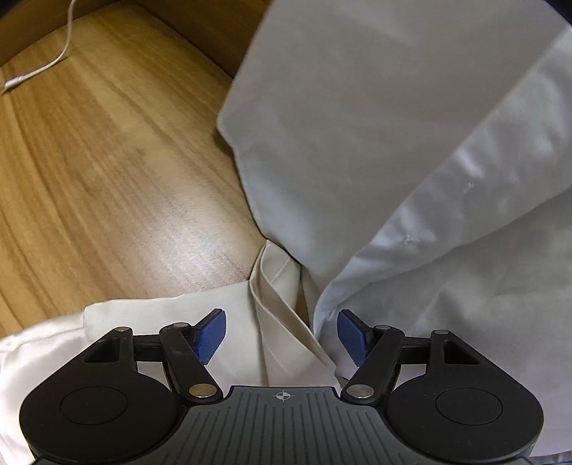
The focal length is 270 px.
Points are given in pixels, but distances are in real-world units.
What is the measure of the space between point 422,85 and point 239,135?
0.120 meters

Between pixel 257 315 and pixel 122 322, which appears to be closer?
pixel 122 322

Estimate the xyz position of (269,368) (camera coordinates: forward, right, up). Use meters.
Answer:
(0.153, -0.008, -0.077)

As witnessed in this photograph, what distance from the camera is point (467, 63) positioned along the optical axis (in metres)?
0.063

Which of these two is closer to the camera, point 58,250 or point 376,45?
point 376,45

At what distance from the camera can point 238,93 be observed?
153mm

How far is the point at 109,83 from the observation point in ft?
0.516

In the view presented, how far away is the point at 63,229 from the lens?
0.424ft

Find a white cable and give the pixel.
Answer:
(39, 70)

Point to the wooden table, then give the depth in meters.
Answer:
[107, 172], 0.148 meters

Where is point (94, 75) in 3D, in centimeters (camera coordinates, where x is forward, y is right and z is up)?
(15.3, -16.4, 14.9)

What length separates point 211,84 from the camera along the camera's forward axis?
0.191 m

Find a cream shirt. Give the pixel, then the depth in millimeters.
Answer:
(236, 322), 156 millimeters

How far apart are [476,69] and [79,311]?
23.0 cm

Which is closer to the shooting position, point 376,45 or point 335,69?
point 376,45

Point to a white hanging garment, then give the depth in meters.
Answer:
(411,143), 0.095 meters

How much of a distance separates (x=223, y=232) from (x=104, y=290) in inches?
3.38

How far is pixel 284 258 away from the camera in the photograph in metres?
0.171

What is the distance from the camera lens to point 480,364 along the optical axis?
0.062 meters

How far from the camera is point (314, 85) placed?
0.119 metres
